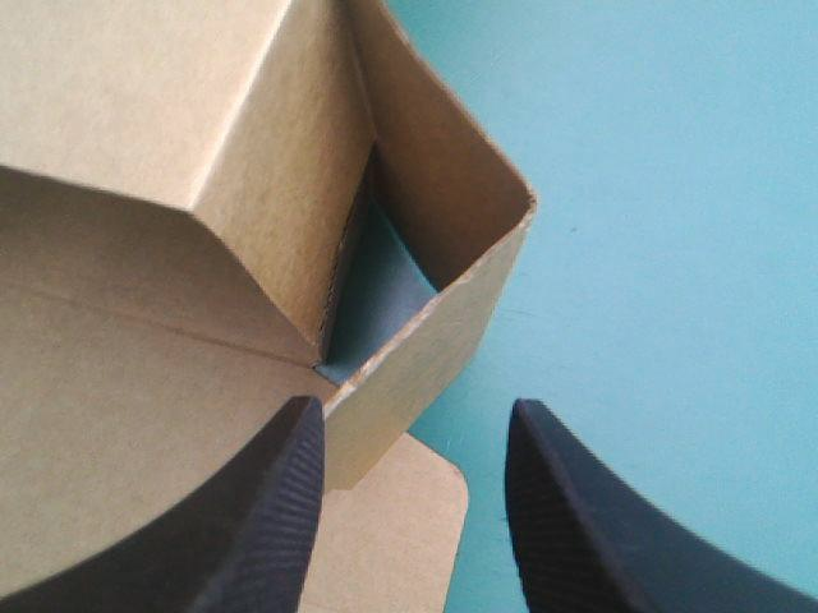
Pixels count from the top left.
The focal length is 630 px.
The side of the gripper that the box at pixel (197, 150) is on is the left.
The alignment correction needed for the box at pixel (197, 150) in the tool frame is 2in to the left and 2in up.
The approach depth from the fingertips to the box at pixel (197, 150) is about 2in.
